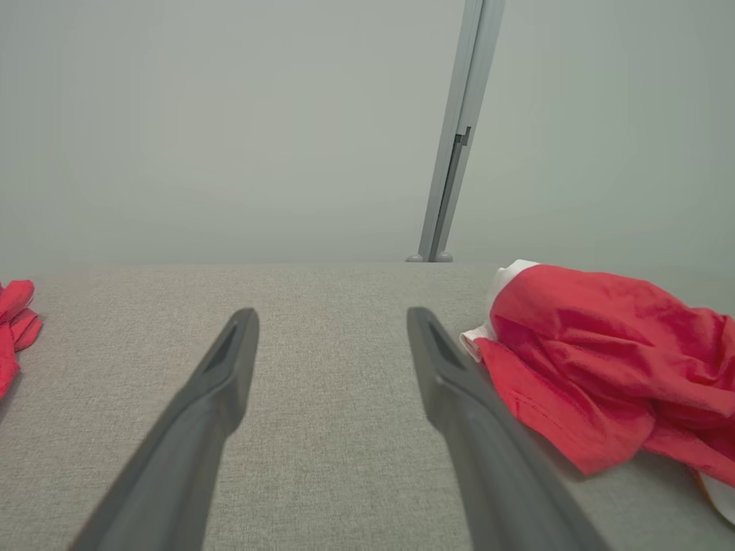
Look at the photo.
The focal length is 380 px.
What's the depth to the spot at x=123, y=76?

Around 56.7 cm.

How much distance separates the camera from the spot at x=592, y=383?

Around 26.4 cm.

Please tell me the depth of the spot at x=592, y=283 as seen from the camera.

Around 29.5 cm.

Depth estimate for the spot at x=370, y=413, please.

Around 26.5 cm.

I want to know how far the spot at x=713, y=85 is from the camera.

Around 77.5 cm.

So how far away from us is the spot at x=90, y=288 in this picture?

Around 38.9 cm.

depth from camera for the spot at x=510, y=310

Around 30.2 cm.

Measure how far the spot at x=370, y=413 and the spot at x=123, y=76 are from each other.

Around 64.0 cm.

